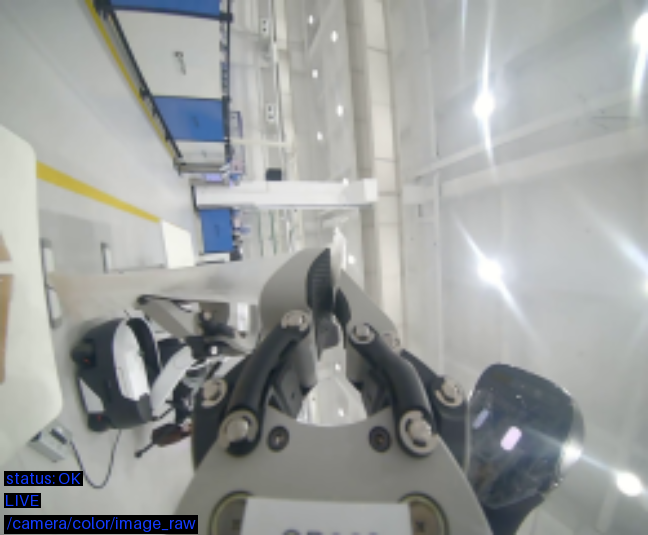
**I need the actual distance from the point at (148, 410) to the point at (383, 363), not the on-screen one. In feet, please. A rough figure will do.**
7ft

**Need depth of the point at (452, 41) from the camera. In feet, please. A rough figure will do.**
14ft

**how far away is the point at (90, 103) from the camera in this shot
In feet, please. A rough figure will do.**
6ft

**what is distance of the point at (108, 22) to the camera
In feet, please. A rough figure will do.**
6ft

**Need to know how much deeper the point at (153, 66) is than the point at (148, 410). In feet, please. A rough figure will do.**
3ft

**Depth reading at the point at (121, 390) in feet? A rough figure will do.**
4ft

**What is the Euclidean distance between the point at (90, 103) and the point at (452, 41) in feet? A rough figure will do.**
18ft

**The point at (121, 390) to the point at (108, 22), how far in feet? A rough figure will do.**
10ft

